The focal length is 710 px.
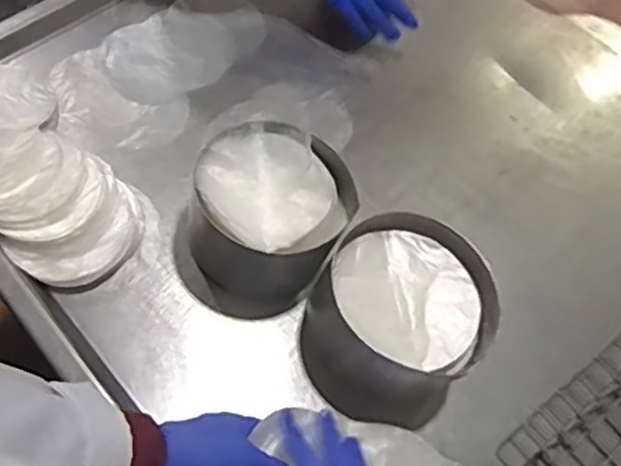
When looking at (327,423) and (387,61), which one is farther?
(387,61)

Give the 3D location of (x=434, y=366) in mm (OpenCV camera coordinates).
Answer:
(94, 106, 633)

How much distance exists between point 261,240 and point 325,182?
8.6 cm

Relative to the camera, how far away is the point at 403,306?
2.143 feet

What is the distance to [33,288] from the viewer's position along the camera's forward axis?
2.149ft

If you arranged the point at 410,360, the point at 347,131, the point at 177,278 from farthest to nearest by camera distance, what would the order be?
the point at 347,131 → the point at 177,278 → the point at 410,360

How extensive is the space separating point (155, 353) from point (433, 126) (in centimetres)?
42.9

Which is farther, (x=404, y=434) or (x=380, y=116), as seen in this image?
(x=380, y=116)

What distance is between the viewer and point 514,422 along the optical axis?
0.719 m

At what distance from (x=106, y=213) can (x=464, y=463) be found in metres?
0.397

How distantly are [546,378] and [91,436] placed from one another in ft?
1.449

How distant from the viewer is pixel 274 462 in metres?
0.613

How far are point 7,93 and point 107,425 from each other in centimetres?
43.2

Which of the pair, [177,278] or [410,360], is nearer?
[410,360]

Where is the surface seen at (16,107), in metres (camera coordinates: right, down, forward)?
(-0.331, -0.141, 0.740)

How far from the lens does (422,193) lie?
0.825m

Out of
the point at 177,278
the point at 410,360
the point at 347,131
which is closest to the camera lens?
the point at 410,360

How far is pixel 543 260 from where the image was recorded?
0.810 metres

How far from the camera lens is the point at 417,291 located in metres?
0.661

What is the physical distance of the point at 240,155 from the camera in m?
0.667

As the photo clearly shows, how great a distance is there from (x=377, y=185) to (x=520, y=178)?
0.171 meters

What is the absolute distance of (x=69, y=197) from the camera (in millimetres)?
676

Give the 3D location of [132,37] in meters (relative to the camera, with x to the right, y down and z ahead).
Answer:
(-0.219, -0.242, 0.830)
